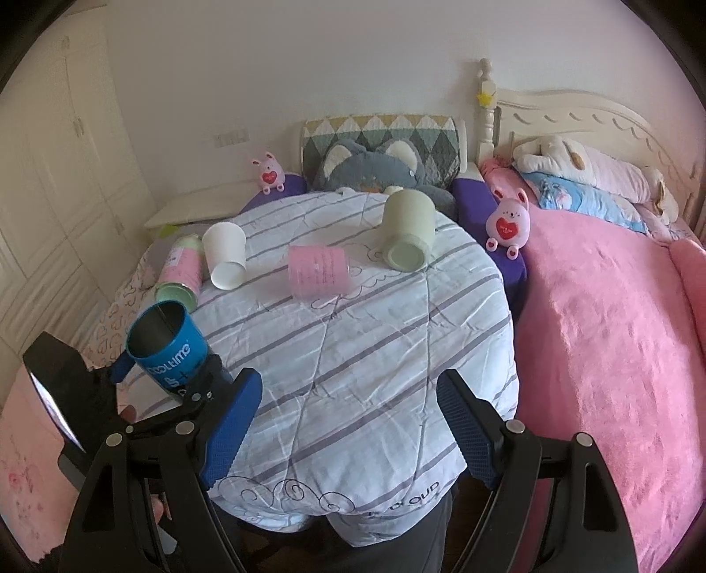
Operator: To slide the white cup at (224, 241) toward the centre of the photo, which side of it should I push, right or left?
Robot: left
Operator: With 12 o'clock as straight ahead, which is closer to the direction of the white cup at (224, 241) for a viewer in front of the camera looking back at it: 3 o'clock or 9 o'clock?
Robot: 3 o'clock
